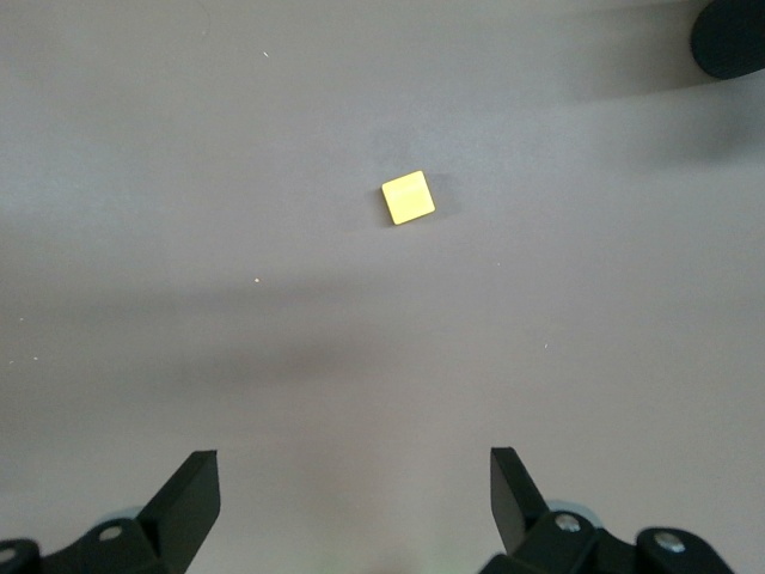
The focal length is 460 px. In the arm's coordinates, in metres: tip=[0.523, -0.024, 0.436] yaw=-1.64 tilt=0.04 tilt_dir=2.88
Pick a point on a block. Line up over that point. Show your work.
Block: pixel (408, 194)
Where the gripper would land: (376, 283)
Error right in the image ≈ 0.039 m
Error up in the image ≈ 0.110 m
Image right, in the arm's axes = (cos(yaw), sin(yaw)) = (cos(-1.64), sin(-1.64)) = (-0.069, -0.998)
Image up, in the arm's axes = (-sin(yaw), cos(yaw)) = (0.998, -0.069)
Move = error right × image right + error up × image up = 0.039 × (-0.069, -0.998) + 0.110 × (0.998, -0.069) = (0.107, -0.047) m
Target = tip + move = (0.523, -0.024) + (0.107, -0.047) = (0.630, -0.071) m
Length of the move = √(0.107² + (-0.047)²) = 0.117 m
Already lined up (within 0.02 m)? 0.117 ≥ 0.02, so no
